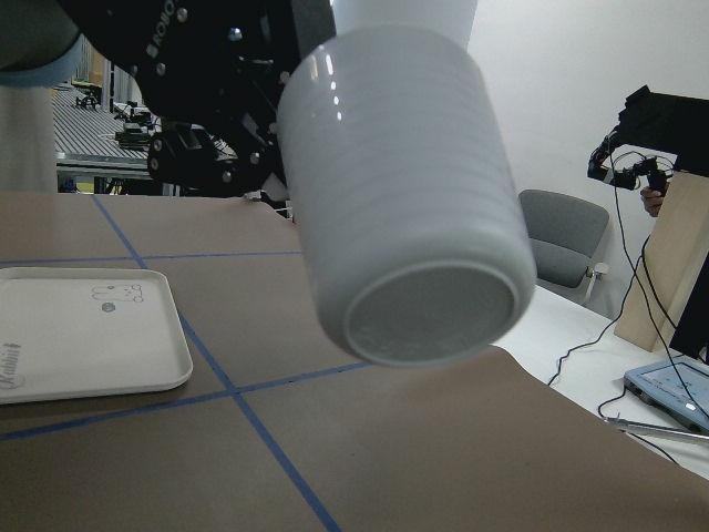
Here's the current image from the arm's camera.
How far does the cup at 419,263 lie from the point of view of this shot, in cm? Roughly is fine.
The depth is 14 centimeters.

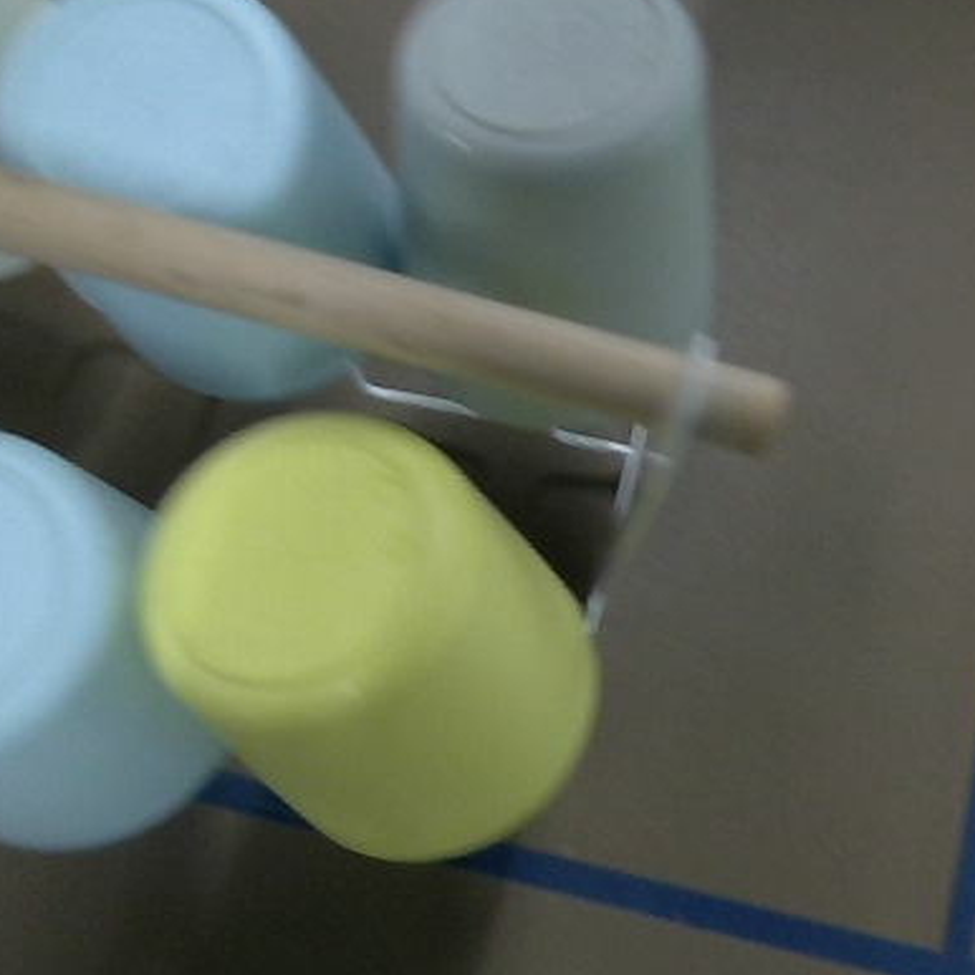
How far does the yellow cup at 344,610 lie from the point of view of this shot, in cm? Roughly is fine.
The depth is 19 centimeters.

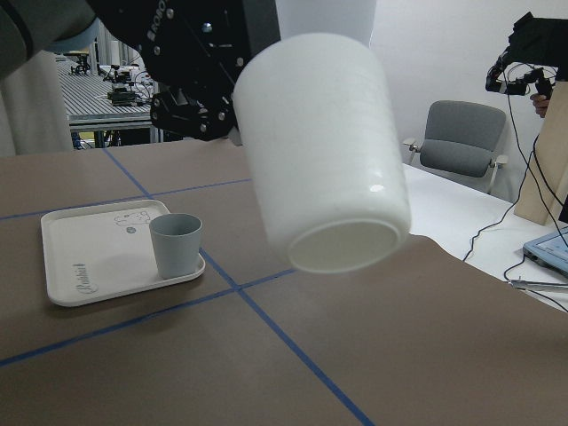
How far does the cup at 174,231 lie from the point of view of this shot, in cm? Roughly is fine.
The depth is 64 centimeters.

